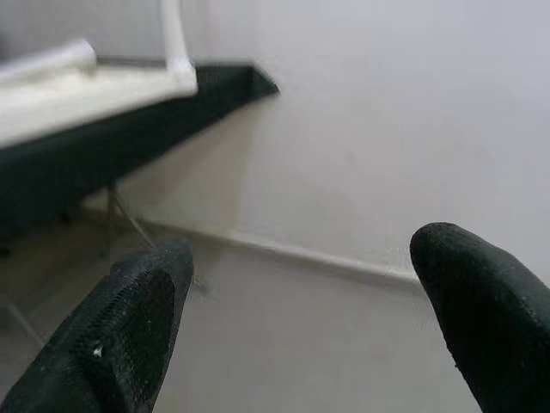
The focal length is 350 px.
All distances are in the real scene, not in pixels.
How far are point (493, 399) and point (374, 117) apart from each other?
833 millimetres

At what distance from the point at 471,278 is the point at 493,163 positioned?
0.87 meters

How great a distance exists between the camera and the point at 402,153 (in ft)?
2.80

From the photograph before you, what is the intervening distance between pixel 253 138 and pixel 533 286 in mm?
953

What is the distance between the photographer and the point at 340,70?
2.701 ft

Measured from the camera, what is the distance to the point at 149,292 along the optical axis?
0.07 meters

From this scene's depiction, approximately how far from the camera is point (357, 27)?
2.560 feet

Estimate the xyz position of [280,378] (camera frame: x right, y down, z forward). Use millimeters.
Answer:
(13, 420, 830)

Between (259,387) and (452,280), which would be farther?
(259,387)

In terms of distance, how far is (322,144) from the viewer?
0.92 m

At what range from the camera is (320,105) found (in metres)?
0.87

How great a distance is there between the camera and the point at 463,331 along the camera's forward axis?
7.7cm

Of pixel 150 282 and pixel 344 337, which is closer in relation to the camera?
pixel 150 282

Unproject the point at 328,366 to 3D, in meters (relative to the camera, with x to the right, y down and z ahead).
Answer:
(0.130, 0.398, 0.841)

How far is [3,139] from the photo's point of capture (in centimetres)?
42.9

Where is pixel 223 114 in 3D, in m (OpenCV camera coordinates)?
(-0.121, -0.206, 0.819)

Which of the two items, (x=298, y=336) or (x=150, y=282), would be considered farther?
(x=298, y=336)

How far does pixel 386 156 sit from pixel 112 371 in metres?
0.88

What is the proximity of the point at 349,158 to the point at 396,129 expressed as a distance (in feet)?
0.45

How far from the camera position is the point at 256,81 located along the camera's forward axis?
897 mm
